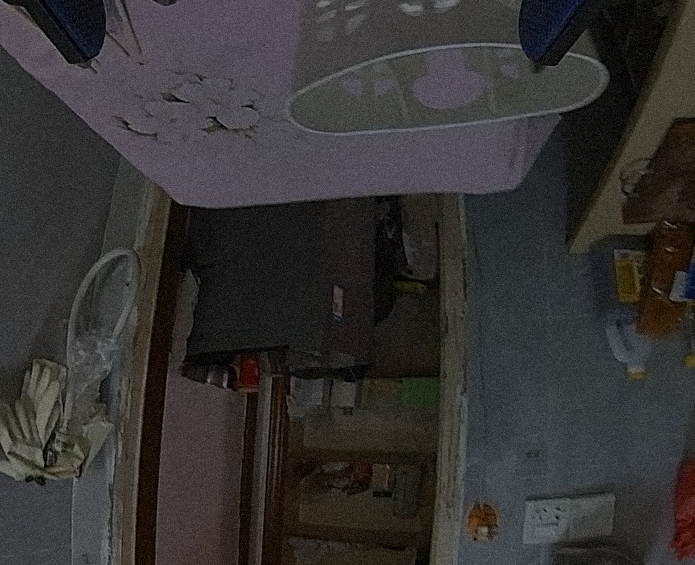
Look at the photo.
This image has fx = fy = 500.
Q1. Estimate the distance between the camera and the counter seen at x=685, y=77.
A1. About 37.7 cm

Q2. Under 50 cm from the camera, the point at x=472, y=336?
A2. No

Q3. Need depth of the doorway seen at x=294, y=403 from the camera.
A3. About 219.0 cm

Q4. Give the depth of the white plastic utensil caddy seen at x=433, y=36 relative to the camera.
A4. About 23.1 cm

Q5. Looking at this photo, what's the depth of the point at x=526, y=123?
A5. About 52.2 cm

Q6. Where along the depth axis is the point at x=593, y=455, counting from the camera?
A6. About 80.5 cm

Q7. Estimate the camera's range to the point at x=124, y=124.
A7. About 52.2 cm

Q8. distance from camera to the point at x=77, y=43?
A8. About 8.7 cm

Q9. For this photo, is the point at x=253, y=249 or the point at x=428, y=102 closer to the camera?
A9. The point at x=428, y=102

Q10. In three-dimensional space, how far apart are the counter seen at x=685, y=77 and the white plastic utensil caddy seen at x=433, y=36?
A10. About 33.0 cm

